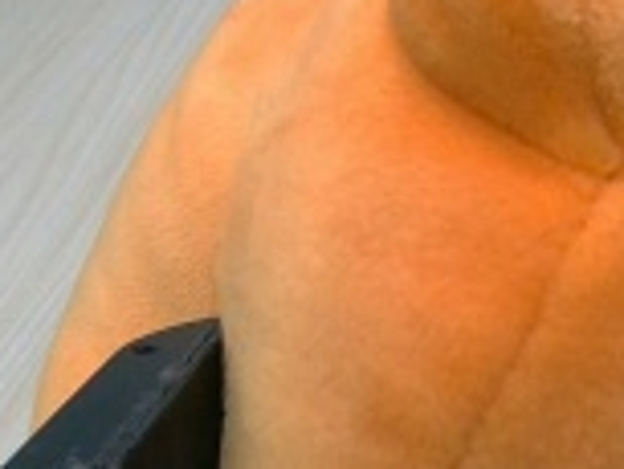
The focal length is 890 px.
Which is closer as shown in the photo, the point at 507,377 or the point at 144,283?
the point at 507,377

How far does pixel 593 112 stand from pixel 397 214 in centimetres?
1.7

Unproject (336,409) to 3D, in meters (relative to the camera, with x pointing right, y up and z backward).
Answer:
(0.002, -0.014, -0.070)

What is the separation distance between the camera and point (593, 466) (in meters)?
0.06

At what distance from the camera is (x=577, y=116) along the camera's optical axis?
6.7 centimetres

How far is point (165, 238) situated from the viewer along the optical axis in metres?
0.10

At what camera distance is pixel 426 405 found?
0.218 feet

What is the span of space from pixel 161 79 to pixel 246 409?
32.0 centimetres

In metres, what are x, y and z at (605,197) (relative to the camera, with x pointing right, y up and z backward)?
(0.023, 0.003, -0.067)

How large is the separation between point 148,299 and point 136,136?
0.26 metres

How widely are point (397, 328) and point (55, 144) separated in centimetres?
32.9

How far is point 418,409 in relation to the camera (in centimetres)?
6.7

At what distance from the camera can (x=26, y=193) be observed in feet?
1.16

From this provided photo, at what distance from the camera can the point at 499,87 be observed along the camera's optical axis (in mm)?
68

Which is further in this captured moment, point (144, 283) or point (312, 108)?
point (144, 283)

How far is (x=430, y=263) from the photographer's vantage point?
6.8 centimetres

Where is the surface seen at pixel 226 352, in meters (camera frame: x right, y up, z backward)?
(-0.008, -0.011, -0.083)

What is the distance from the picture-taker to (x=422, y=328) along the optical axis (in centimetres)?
6.7

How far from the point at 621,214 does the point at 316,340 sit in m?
0.03
